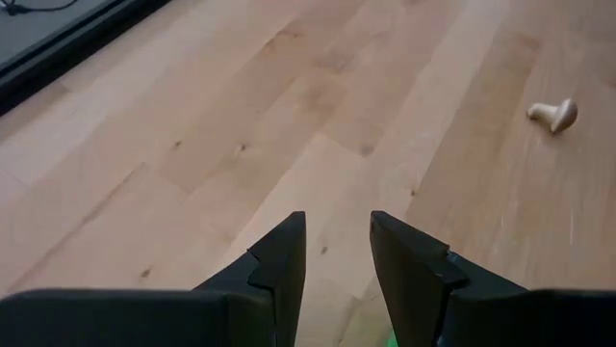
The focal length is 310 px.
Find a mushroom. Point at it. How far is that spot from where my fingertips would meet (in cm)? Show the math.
Where the fingertips would meet: at (339, 231), depth ≈ 11.0 cm
Mushroom: at (559, 116), depth ≈ 27.2 cm
Forward = object depth - fingertip depth = 27.2 - 11.0 = 16.2 cm
Right of the fingertips ≈ 21.0 cm
Down from the fingertips ≈ -7.2 cm
Distance = sqrt(forward^2 + right^2 + down^2) = sqrt(16.2^2 + 21.0^2 + (-7.2)^2) = 27.5 cm
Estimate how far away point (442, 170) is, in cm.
25.8
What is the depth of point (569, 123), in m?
0.273
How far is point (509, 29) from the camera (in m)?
0.350
